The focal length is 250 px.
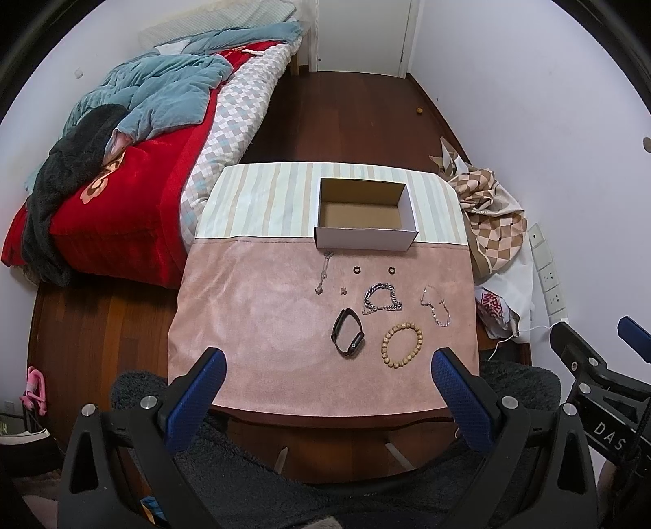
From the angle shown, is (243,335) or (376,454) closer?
(243,335)

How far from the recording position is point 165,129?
55.6 cm

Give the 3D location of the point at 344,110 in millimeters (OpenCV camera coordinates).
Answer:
(112, -1102, 1399)

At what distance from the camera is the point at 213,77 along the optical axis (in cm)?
62.3

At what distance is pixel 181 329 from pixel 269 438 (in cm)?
52.6

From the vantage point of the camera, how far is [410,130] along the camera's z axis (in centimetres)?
133.4

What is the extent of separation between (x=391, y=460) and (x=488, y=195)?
993mm

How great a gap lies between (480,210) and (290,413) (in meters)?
0.895

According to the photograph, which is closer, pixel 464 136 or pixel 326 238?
pixel 326 238

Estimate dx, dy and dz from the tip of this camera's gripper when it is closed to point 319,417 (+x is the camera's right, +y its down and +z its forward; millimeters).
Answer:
(-12, 183, 211)

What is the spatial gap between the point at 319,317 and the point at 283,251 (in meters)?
0.141

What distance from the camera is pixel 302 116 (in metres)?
1.352

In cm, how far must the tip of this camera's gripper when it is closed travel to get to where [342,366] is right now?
26.9

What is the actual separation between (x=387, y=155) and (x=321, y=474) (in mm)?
1471

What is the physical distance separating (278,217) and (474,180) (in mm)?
724

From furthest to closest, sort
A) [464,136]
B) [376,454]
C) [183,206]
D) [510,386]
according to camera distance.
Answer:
[464,136] → [376,454] → [183,206] → [510,386]

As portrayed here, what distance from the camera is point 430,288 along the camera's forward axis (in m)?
0.433

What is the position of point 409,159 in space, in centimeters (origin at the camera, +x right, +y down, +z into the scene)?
(44.9, -64.1, 121.0)

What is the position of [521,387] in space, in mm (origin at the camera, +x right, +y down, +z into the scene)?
(352, 201, 315)

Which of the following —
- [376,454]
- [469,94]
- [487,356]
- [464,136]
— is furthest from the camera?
[464,136]

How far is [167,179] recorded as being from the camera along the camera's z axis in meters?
0.464

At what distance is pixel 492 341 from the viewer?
2.616 ft

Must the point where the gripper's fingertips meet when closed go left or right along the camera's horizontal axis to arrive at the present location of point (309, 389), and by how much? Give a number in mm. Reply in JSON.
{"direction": "left", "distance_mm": 27}

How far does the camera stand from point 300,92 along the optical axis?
1.522 m

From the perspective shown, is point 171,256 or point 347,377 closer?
point 347,377

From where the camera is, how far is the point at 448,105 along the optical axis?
1210mm

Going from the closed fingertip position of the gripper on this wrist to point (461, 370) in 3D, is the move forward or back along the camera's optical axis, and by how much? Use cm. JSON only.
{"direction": "back", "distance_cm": 4.5}
